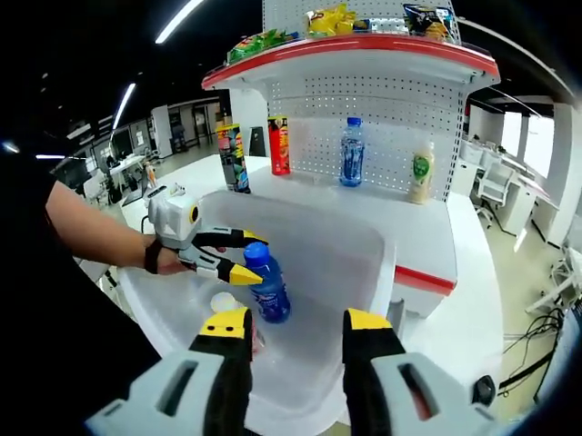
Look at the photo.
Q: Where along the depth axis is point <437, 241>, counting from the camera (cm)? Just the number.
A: 33.0
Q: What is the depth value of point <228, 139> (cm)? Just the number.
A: 43.1
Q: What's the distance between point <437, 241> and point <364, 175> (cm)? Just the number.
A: 34.8
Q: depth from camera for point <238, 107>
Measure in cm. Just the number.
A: 299.8
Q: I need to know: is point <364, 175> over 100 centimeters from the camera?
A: No
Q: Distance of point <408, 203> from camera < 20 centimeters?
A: No
